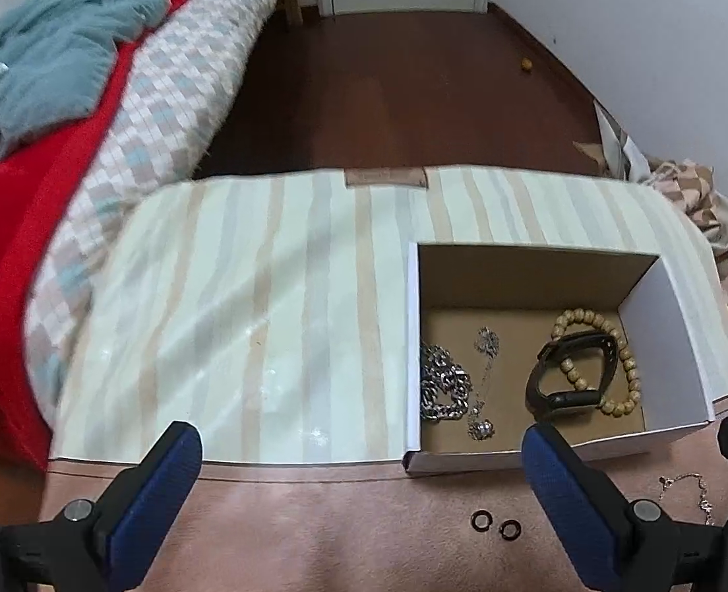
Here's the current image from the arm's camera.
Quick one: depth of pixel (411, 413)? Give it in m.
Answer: 0.177 m
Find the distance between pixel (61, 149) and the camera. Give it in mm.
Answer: 366 mm
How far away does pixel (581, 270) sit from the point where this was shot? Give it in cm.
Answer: 24.0 cm
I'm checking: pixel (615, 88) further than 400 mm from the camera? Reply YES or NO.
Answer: YES
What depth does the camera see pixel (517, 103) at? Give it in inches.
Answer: 48.6 in
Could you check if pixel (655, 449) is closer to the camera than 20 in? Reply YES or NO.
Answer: YES
